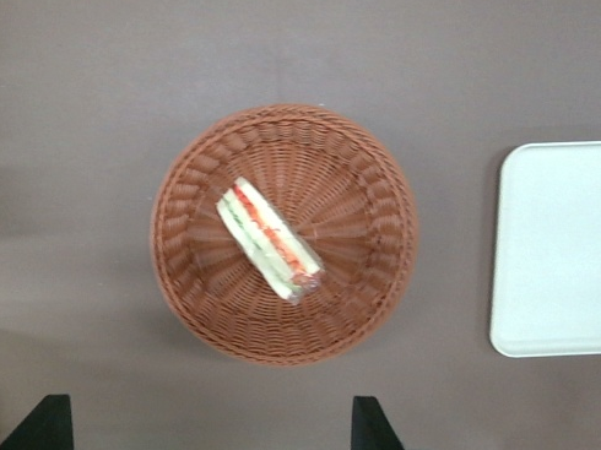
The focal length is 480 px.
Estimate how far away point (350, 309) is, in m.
0.571
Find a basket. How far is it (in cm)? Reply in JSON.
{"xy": [184, 271], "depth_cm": 56.0}
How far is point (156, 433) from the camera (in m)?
0.629
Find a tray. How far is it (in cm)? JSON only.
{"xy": [573, 248], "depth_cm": 58.0}
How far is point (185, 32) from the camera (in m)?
0.534
